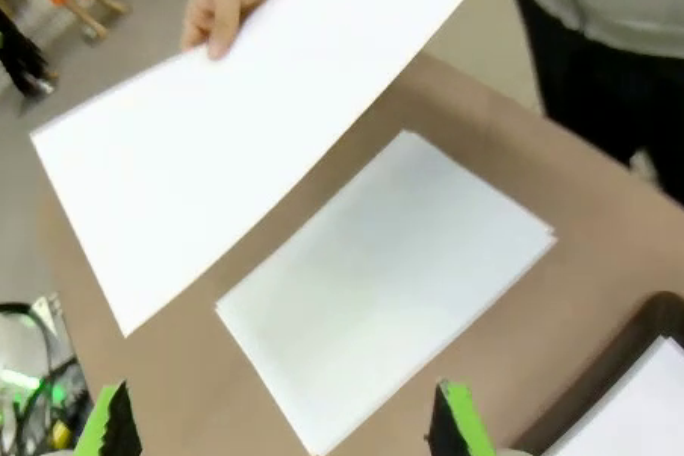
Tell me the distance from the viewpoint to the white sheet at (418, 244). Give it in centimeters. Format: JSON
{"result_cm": 52.3}
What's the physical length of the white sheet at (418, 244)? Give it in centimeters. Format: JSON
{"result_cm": 29.5}
